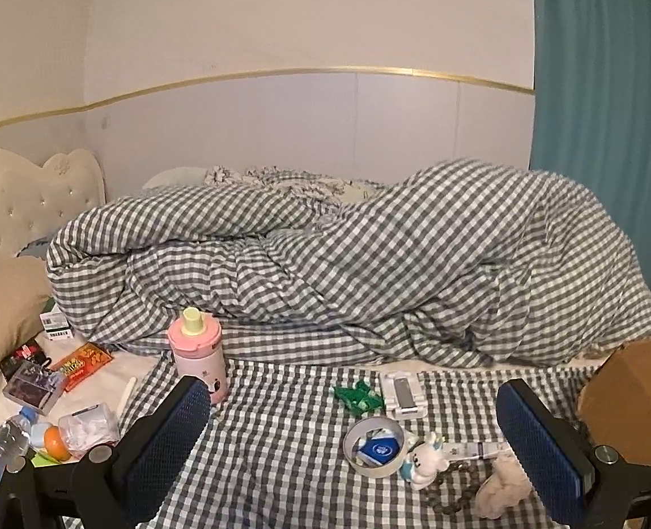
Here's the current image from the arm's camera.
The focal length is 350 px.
<question>Distance of the small white figurine seen at x=422, y=464 from the lens in cm?</question>
<answer>35.5 cm</answer>
<question>In this picture, how far from the camera is the pink bottle seen at x=196, y=351 in cm?</question>
<answer>46.1 cm</answer>
<question>How far does the green toy seen at x=357, y=397 lie from the point of view of this shot in cm?</question>
<answer>49.1 cm</answer>
<question>Measure the straight-line distance from the small white figurine seen at x=422, y=464 to the tape roll seen at x=373, y=444. In cm, please.</question>
<answer>8.1 cm</answer>
<question>Compute the depth of the bunched checked duvet seen at x=366, y=267 in camera coordinates. In cm, please.</question>
<answer>53.4 cm</answer>
<question>depth from camera for point x=551, y=470
In cm, please.</question>
<answer>6.4 cm</answer>
<question>Which is closer to where the photo was taken from, the tape roll seen at x=373, y=444 or point x=520, y=133?</question>
<answer>The tape roll seen at x=373, y=444</answer>
